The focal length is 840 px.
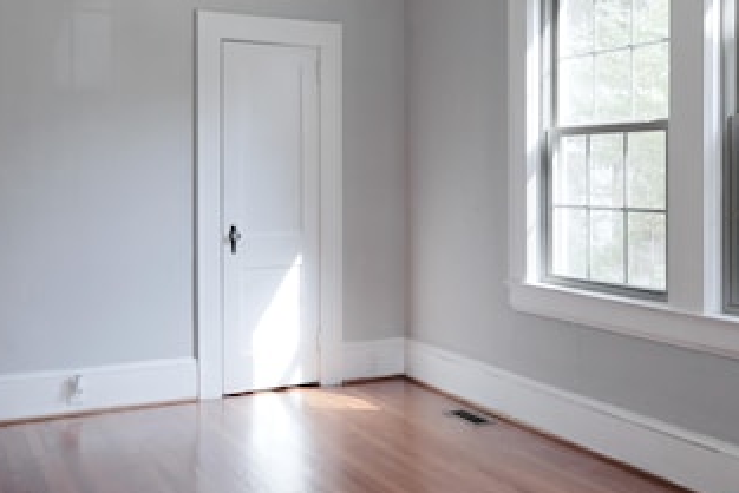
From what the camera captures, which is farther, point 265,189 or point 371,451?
point 265,189

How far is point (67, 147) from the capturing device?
4.32 m

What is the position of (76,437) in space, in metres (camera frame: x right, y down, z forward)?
(-1.44, 0.93, 4.09)

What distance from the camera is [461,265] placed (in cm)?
489

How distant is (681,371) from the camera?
359 cm

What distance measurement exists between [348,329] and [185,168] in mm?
1444

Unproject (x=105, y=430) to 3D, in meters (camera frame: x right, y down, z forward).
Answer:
(-1.33, 0.92, 4.21)

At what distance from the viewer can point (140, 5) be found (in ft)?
14.7

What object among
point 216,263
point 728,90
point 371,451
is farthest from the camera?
point 216,263

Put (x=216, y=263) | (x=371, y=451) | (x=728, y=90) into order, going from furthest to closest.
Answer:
(x=216, y=263) → (x=371, y=451) → (x=728, y=90)

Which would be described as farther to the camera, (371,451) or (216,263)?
(216,263)

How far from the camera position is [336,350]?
5.21 metres

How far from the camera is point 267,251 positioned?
4954mm

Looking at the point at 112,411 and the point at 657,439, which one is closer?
the point at 657,439

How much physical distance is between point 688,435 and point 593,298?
27.7 inches

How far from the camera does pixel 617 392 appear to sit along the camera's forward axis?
3898 mm

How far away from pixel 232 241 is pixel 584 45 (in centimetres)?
219

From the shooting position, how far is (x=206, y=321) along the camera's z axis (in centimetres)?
476

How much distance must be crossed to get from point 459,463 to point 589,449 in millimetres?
634

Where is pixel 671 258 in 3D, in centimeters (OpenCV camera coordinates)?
(123, 4, 355)

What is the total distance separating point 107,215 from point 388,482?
6.79ft

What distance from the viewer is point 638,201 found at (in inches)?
152

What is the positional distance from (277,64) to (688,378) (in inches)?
110
